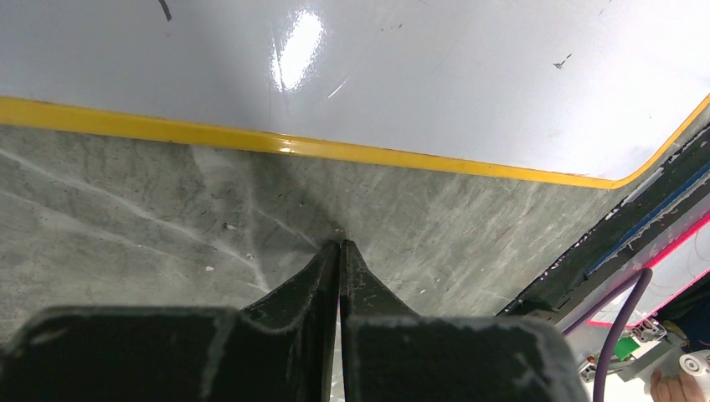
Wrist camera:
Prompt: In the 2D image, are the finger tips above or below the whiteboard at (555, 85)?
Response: below

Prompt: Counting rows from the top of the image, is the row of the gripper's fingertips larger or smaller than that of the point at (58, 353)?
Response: smaller

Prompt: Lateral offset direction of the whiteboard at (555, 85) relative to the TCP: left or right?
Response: right

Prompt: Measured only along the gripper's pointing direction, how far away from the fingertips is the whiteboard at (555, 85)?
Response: about 4.4 cm

